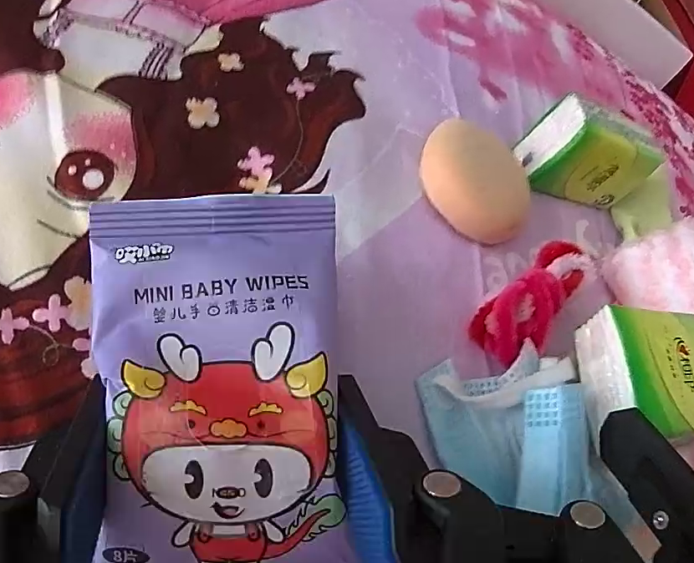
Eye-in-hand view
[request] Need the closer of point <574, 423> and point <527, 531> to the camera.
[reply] Closer: point <527, 531>
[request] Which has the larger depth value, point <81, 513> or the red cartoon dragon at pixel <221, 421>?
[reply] The more distant is the red cartoon dragon at pixel <221, 421>.
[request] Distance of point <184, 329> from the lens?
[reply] Point <184, 329> sits about 10.6 cm away.
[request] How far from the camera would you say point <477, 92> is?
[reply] I'd estimate 23.5 cm.
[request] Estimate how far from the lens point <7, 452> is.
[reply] Point <7, 452> sits about 10.4 cm away.
